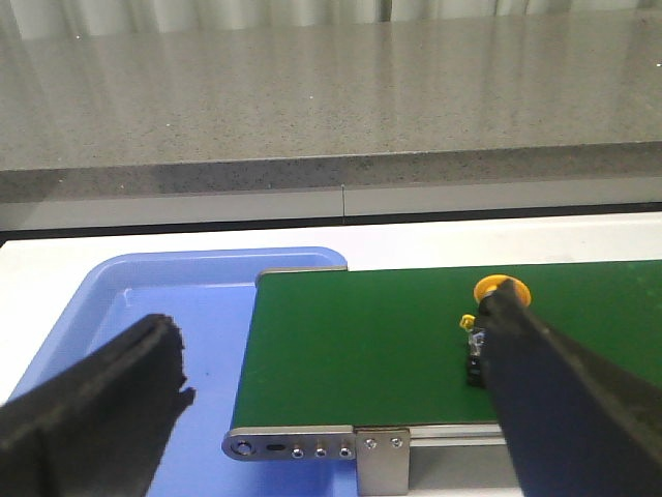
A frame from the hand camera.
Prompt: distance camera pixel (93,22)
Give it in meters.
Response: 1.041m.

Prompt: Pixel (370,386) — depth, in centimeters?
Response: 33.3cm.

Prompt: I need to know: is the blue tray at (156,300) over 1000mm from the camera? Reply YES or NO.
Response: NO.

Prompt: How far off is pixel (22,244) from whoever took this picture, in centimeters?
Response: 60.2cm.

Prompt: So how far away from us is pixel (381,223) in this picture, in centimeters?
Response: 61.5cm.

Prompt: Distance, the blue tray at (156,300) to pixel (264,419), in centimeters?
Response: 24.4cm.

